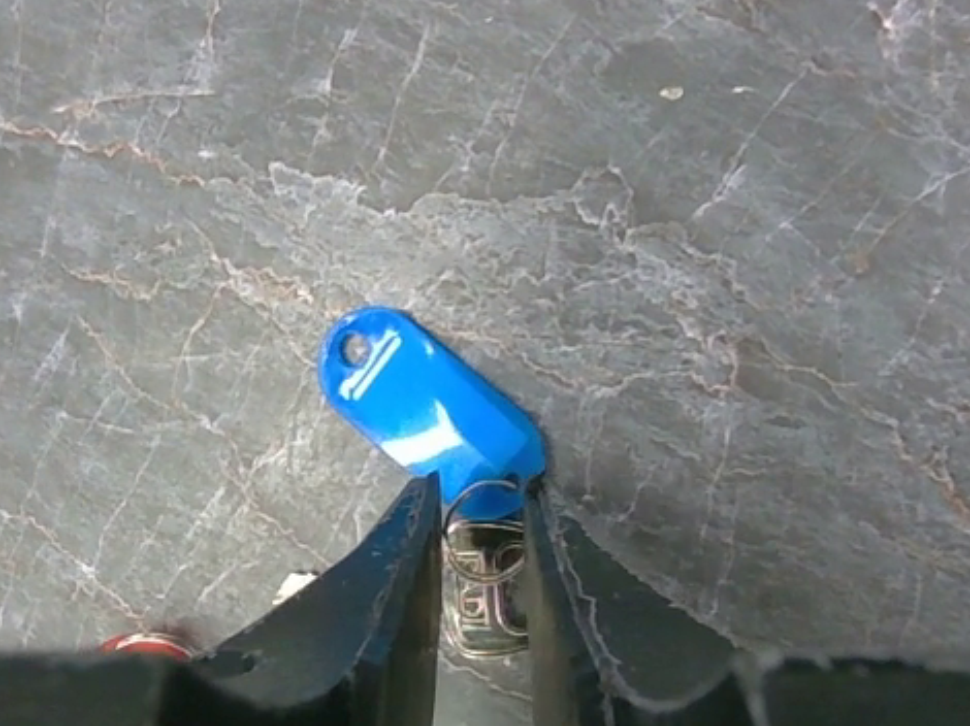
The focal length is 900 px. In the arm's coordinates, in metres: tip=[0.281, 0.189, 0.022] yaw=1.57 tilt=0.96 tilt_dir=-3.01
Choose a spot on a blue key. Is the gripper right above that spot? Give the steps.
Blue key: at (401, 386)
Where the gripper would land: (491, 492)
Error right in the image ≈ -0.017 m
Error up in the image ≈ 0.019 m
Image right, in the arm's axes = (cos(yaw), sin(yaw)) = (cos(1.57), sin(1.57)) = (0.001, 1.000)
Image up, in the arm's axes = (-sin(yaw), cos(yaw)) = (-1.000, 0.001)
Move = error right * image right + error up * image up = -0.017 * (0.001, 1.000) + 0.019 * (-1.000, 0.001) = (-0.019, -0.017) m
New position = tip + move = (0.281, 0.189) + (-0.019, -0.017) = (0.262, 0.172) m
Length of the move = sqrt((-0.019)^2 + (-0.017)^2) = 0.025 m
Lined up (within 0.02 m)? 0.025 >= 0.02, so no
